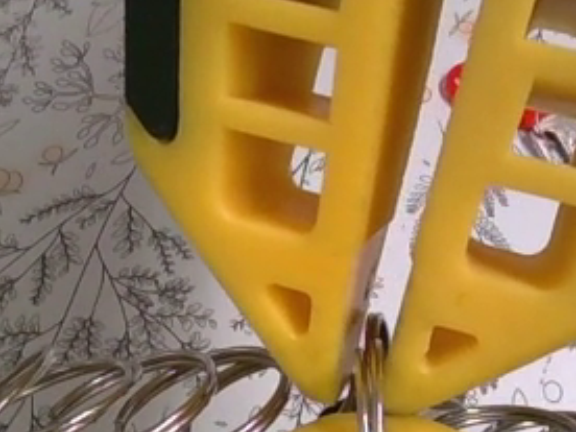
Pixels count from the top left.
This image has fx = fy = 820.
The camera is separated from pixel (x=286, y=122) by 80 millimeters.
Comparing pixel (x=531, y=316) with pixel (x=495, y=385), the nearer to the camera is pixel (x=531, y=316).
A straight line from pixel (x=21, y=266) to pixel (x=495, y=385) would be 152 millimeters long.
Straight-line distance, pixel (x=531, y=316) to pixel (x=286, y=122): 31 millimeters.
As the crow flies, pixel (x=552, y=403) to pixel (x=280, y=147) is 173 millimeters.
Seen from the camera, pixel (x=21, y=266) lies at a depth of 267 millimeters.
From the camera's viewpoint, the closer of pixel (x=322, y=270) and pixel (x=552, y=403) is pixel (x=322, y=270).
